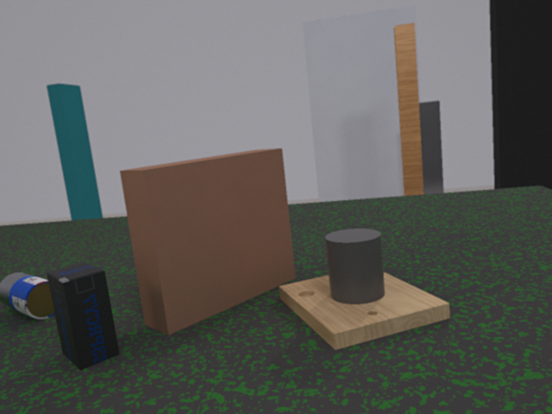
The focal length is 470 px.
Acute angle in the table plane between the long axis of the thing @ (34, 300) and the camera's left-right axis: 40 degrees
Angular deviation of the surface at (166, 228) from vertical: 0 degrees
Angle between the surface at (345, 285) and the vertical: 0 degrees
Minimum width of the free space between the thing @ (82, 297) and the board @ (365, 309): 13.0 centimetres
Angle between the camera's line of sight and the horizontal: 10 degrees
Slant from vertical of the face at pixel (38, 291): 0 degrees
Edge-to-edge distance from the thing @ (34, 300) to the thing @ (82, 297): 8.5 centimetres
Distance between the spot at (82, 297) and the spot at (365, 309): 18.9 centimetres
